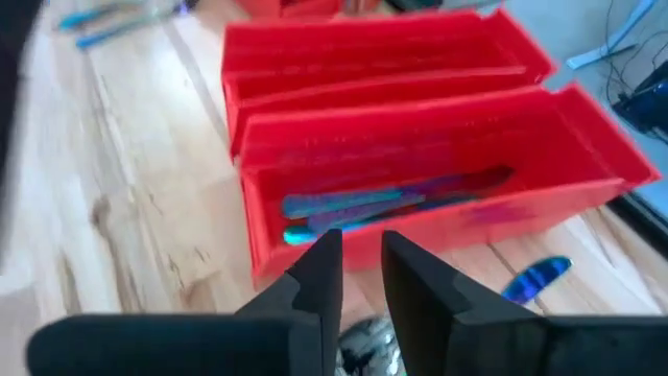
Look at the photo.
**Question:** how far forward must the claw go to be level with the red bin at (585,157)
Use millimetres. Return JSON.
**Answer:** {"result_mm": 183}

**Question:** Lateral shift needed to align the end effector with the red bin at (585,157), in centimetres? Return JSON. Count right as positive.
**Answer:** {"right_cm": 20.5}

